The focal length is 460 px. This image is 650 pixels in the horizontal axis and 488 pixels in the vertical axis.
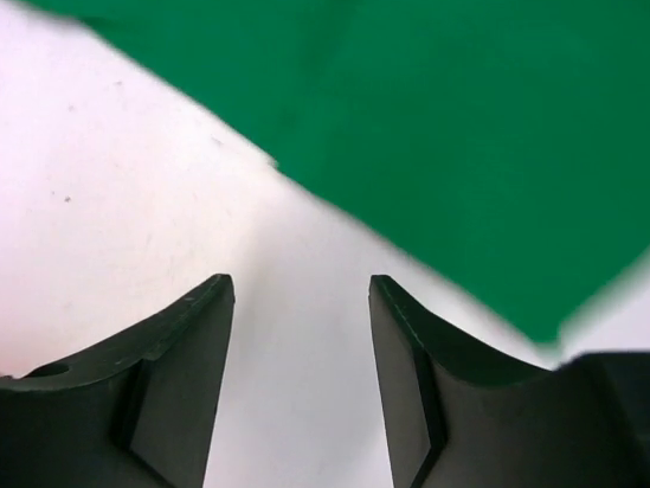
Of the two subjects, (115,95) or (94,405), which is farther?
(115,95)

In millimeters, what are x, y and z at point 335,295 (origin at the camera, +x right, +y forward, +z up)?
(6, 249, -27)

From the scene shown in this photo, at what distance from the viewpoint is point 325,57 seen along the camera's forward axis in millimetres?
216

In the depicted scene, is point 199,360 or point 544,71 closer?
point 199,360

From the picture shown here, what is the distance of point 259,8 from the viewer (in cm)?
21.8

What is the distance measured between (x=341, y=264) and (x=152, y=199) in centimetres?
11.0

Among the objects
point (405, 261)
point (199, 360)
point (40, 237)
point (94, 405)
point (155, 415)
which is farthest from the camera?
point (40, 237)

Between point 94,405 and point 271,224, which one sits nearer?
point 94,405

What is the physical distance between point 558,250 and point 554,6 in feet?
0.34

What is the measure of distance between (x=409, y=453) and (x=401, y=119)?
0.514 feet

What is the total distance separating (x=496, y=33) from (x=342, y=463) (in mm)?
240

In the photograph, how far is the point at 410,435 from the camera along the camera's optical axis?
93 millimetres

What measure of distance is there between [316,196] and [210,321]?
0.410 ft

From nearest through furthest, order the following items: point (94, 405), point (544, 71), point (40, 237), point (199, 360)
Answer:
point (94, 405)
point (199, 360)
point (544, 71)
point (40, 237)

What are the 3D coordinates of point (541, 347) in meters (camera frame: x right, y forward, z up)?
(0.108, 0.233, -0.052)

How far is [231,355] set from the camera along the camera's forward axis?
269mm

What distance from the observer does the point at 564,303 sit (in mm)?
221

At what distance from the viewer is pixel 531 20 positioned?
193 mm

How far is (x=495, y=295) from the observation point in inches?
8.95

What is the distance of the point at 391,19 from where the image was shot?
204 millimetres

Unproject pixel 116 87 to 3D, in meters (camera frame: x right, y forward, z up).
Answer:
(-0.111, 0.243, 0.084)

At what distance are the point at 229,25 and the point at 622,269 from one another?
0.718 feet

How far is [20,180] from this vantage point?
266 mm
